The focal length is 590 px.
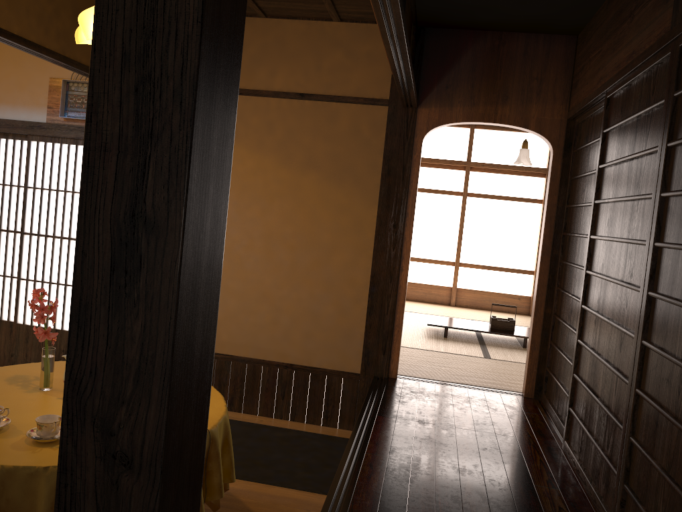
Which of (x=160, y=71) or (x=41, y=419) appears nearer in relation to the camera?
(x=160, y=71)

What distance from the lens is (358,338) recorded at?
448 cm

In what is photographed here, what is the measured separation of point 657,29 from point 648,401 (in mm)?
1537

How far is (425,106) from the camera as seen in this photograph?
430 centimetres

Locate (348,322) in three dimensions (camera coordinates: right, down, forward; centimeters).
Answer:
(6, 50, 448)

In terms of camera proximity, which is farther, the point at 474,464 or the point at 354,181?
the point at 354,181

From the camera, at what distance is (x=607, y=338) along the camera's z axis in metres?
2.81

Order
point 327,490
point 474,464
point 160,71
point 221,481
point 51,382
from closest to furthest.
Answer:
point 160,71, point 221,481, point 51,382, point 474,464, point 327,490

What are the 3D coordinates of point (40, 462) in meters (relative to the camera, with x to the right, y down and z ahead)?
(-1.02, 0.70, 2.04)

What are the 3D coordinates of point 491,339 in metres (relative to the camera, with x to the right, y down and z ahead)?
(1.61, 0.89, 6.37)

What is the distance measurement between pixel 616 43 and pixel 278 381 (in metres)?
3.21

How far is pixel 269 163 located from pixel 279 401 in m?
1.83

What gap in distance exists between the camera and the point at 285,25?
4423 mm

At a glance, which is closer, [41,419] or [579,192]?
[41,419]

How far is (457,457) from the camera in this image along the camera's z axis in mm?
3107

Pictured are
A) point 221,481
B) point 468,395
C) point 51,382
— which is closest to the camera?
point 221,481

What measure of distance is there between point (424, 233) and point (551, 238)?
27.7 ft

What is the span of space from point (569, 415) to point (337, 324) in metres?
1.78

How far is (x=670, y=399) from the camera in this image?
206cm

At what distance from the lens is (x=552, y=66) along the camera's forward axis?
163 inches

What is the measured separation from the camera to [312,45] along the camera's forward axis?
4.40 metres

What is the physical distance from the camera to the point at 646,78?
8.64 ft

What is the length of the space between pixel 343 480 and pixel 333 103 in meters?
2.73
